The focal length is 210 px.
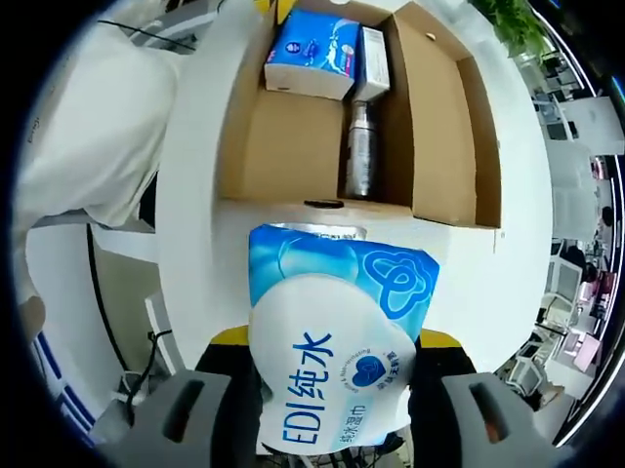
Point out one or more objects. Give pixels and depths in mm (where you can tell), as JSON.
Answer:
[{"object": "green plant", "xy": [508, 24]}, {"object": "sleeve", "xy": [88, 127]}, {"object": "box", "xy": [283, 146], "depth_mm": 212}]

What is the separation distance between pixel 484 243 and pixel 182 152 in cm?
50.6

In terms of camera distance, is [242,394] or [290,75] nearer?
[242,394]

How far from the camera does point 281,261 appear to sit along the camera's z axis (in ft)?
0.262

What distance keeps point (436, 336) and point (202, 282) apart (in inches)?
9.38

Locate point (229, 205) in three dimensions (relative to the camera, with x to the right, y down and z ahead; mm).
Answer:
(-111, -36, 208)

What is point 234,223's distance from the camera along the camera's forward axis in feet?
0.694

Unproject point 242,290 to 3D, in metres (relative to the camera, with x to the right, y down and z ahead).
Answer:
(-0.101, 0.062, 0.219)

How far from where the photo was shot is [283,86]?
191 millimetres

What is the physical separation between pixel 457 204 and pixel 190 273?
1.052 feet

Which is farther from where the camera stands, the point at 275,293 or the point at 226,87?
the point at 226,87

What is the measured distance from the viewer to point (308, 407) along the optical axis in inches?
2.59

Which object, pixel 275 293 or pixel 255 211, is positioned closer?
pixel 275 293

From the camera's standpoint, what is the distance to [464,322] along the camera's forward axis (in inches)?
12.52

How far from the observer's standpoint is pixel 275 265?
0.080m

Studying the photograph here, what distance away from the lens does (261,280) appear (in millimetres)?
80

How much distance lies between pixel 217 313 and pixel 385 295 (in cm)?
22.0

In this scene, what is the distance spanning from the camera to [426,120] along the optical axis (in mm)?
165
